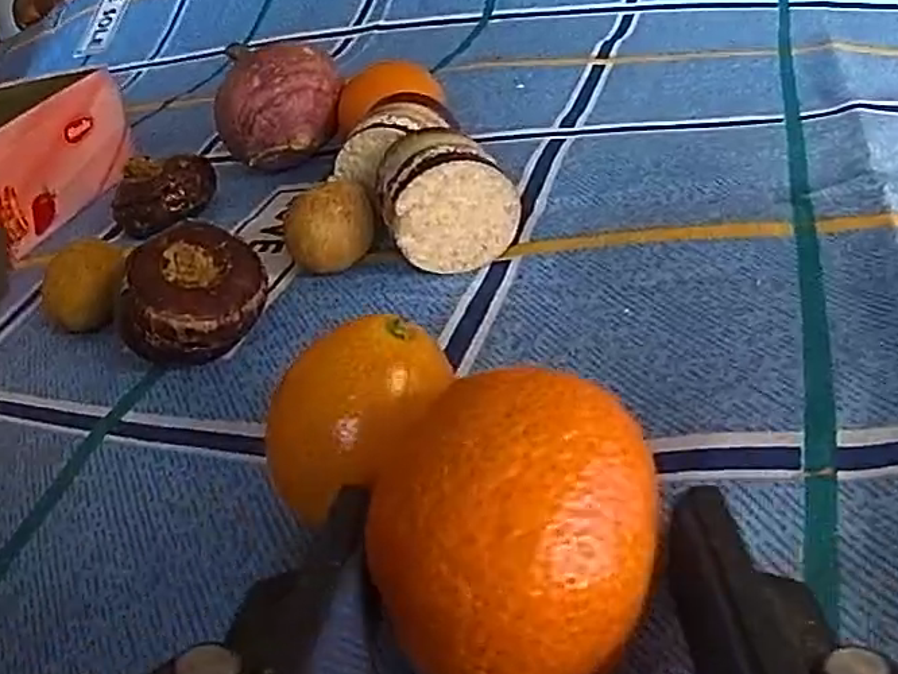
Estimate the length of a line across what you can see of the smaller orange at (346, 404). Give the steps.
Actual size ≈ 3.6 cm
Opposite edges: (276, 493), (411, 323)
Apparent size = √((411 - 276)² + (493 - 323)²) = 217 px
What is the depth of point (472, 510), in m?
0.094
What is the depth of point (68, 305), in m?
0.209
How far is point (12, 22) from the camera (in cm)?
352.9
